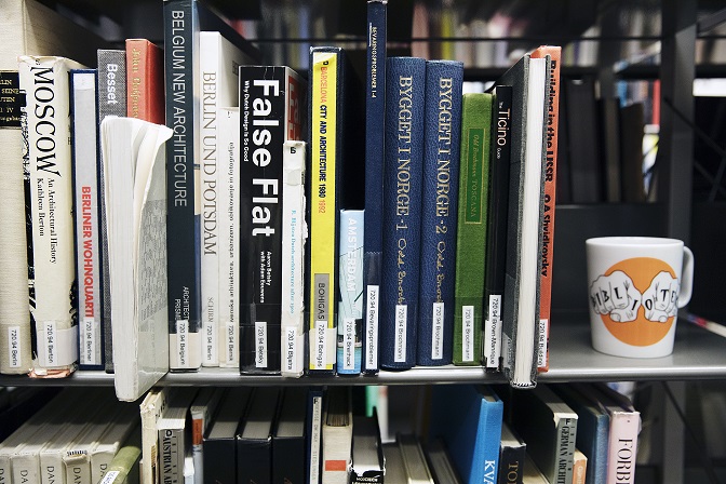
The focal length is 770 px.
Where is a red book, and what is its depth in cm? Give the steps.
Position in the image: (548, 201)
Edges: (545, 370), (554, 45)
Span in pixels = √((554 - 545)² + (370 - 45)²) = 325 px
Real span ≈ 26.1 cm
Depth = focal length · real span / span in pixels = 770 · 26.1 / 325 = 61.8 cm
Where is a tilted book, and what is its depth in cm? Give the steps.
Position in the image: (213, 167)
Edges: (210, 365), (219, 35)
Span in pixels = √((219 - 210)² + (365 - 35)²) = 330 px
Real span ≈ 26.9 cm
Depth = focal length · real span / span in pixels = 770 · 26.9 / 330 = 62.8 cm
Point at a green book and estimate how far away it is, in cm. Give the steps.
Position in the image: (471, 227)
Edges: (465, 363), (478, 93)
Span in pixels = √((478 - 465)² + (363 - 93)²) = 270 px
Real span ≈ 22.2 cm
Depth = focal length · real span / span in pixels = 770 · 22.2 / 270 = 63.3 cm
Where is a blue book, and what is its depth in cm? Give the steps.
Position in the image: (401, 209)
Edges: (397, 368), (405, 57)
Span in pixels = √((405 - 397)² + (368 - 57)²) = 311 px
Real span ≈ 25.4 cm
Depth = focal length · real span / span in pixels = 770 · 25.4 / 311 = 62.9 cm
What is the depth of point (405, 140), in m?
0.619
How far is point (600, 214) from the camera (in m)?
0.830
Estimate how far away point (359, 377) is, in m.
0.623
